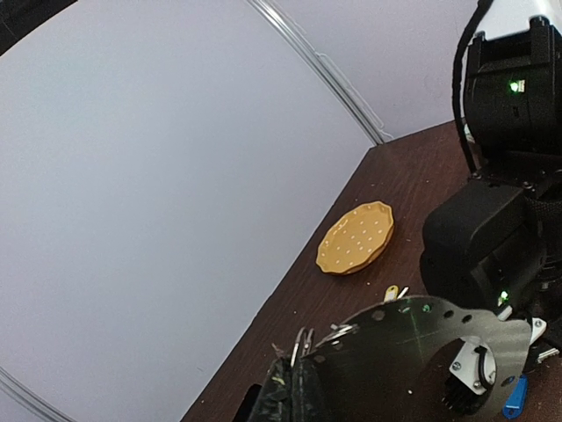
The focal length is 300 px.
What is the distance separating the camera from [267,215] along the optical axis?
748 mm

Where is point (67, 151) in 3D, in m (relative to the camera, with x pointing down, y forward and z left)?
(-0.149, 0.511, 0.488)

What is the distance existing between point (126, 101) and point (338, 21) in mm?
609

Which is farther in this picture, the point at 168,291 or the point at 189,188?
the point at 189,188

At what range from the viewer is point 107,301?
0.535 metres

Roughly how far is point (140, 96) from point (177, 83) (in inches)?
4.04

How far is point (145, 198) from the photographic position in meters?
0.600

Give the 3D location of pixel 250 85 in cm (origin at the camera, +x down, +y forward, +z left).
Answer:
(-36.8, 75.4, 10.7)

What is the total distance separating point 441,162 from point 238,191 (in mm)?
484

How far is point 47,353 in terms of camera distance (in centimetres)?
44.6

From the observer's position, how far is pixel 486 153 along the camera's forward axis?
16.3 centimetres

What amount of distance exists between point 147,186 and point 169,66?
1.045 ft

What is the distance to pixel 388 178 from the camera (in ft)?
2.360

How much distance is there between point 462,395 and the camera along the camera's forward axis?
16.0cm

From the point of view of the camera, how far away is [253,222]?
0.726 meters

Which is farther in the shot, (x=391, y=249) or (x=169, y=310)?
(x=169, y=310)

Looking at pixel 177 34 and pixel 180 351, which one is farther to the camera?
pixel 177 34
